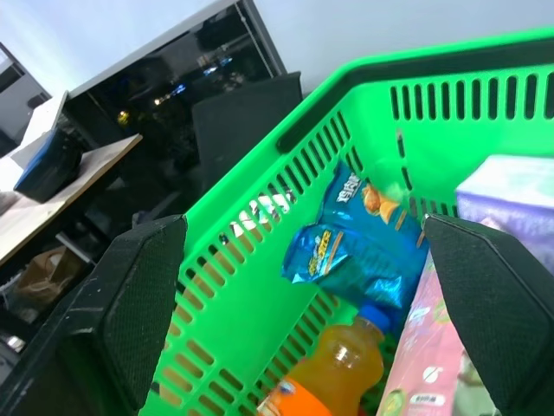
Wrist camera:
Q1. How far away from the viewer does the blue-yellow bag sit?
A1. 293 mm

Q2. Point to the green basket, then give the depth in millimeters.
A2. x=346, y=113, 349 mm

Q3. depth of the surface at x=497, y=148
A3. 280 mm

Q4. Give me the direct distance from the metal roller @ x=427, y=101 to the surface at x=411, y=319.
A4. not found

